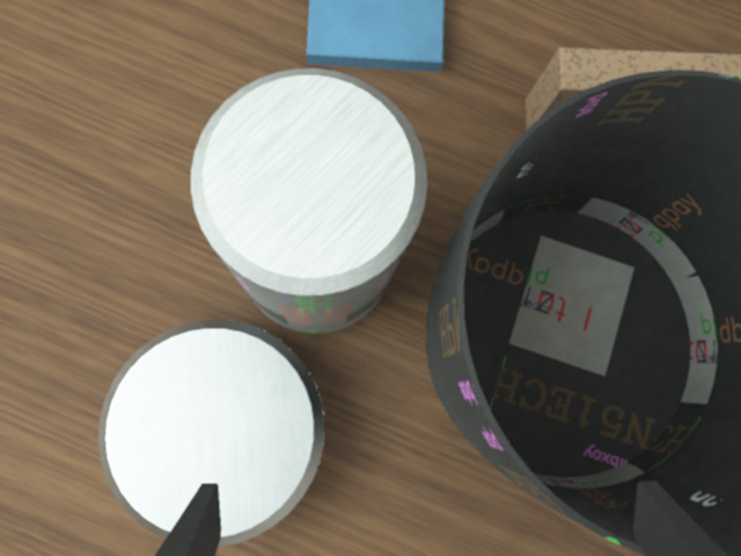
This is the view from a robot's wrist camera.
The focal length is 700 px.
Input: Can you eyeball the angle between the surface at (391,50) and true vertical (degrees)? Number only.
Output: 90
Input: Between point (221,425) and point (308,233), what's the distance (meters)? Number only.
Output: 0.108
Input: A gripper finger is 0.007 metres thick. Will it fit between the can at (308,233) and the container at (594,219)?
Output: Yes.
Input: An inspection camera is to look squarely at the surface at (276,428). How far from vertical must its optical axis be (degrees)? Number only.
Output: 0
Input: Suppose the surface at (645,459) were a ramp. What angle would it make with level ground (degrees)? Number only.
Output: 82
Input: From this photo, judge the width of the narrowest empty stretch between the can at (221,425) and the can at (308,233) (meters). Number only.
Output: 0.006
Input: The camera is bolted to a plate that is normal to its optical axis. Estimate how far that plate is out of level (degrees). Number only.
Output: 10
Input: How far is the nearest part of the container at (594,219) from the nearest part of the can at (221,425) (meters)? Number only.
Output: 0.044
